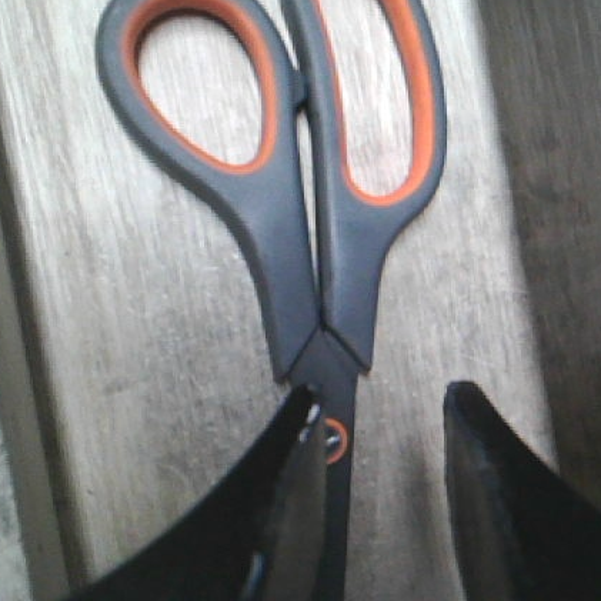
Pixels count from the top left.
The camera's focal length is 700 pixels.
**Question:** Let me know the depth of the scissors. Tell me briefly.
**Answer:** The scissors appears at a camera distance of 16.3cm.

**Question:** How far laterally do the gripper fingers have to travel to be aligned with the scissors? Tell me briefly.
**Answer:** The TCP must translate sideways to align with the scissors, by 1.8cm left.

